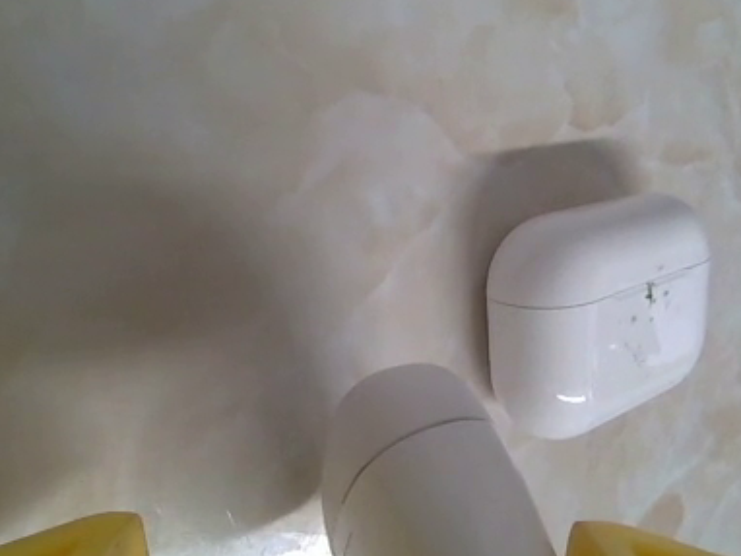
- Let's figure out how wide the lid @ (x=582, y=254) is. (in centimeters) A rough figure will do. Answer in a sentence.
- From the image, the width of the lid @ (x=582, y=254) is estimated at 2 centimeters.
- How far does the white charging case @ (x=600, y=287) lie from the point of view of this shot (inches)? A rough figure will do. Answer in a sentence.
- The white charging case @ (x=600, y=287) has a depth from the camera of 5 inches.
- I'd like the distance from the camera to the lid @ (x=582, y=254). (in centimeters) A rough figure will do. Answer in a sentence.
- In camera coordinates, the lid @ (x=582, y=254) has a depth of 14 centimeters.
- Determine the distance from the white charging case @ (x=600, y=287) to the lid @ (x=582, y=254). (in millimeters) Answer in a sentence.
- The distance from the white charging case @ (x=600, y=287) to the lid @ (x=582, y=254) is 7 millimeters.
